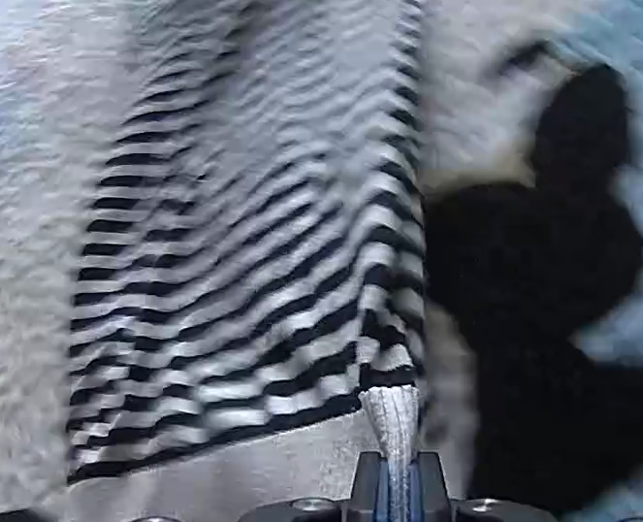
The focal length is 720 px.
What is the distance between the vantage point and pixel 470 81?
0.865 feet

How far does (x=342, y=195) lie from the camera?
255 mm

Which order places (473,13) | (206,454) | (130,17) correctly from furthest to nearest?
(130,17) → (473,13) → (206,454)

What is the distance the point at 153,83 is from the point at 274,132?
0.11 meters

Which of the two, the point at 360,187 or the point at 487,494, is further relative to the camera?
the point at 360,187

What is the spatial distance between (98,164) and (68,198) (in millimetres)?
26

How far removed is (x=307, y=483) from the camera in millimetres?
195

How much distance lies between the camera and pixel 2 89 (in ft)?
1.79

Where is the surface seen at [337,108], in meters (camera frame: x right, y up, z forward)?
(0.006, 0.061, 0.282)

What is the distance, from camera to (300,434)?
20.6cm

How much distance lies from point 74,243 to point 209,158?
0.299 ft

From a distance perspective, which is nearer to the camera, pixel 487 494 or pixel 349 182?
pixel 487 494

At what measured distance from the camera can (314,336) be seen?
231mm

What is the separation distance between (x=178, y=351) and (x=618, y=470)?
16.3cm

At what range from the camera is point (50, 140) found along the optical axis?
1.428 feet

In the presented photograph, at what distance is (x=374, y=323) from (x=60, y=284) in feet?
0.64

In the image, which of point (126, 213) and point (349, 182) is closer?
point (349, 182)

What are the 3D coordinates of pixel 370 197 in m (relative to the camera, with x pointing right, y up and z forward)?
(0.017, 0.022, 0.245)

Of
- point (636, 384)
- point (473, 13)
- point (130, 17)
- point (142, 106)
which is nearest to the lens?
point (636, 384)

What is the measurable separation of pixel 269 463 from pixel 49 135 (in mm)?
318

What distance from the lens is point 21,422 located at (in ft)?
1.02

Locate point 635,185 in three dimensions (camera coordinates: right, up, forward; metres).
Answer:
(0.095, 0.024, 0.205)

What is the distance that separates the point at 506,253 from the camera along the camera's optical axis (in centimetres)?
22.0
